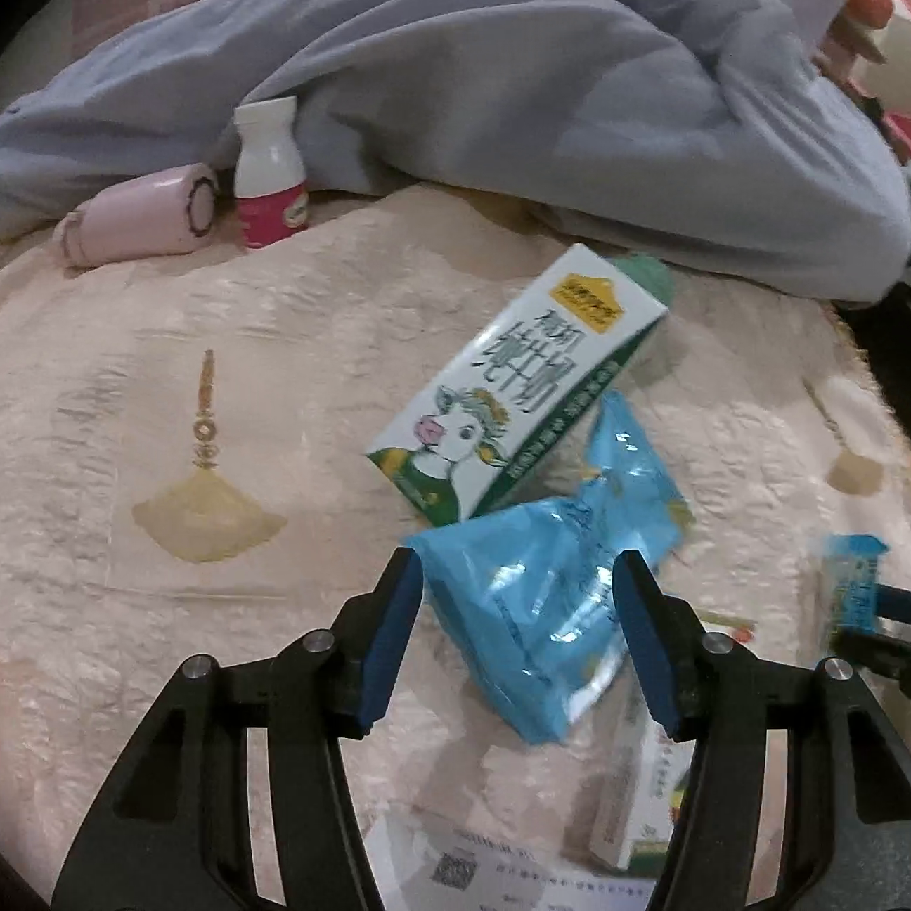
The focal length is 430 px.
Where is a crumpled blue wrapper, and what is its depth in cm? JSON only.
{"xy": [551, 595], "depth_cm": 13.0}
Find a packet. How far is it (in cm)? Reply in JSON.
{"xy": [850, 581], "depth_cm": 16.5}
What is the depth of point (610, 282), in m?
0.153
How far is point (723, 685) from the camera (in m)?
0.062
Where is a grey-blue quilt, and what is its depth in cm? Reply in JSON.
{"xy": [523, 103], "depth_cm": 18.6}
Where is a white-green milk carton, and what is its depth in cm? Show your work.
Pixel: (516, 384)
Opposite edges: (474, 339), (566, 432)
Size in pixels = sqrt((566 - 474)^2 + (432 - 339)^2) = 131 px
True size ≈ 4.6 cm
Depth = focal length * true size / size in pixels = 430 * 4.6 / 131 = 15.1 cm
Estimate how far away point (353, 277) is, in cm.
21.3
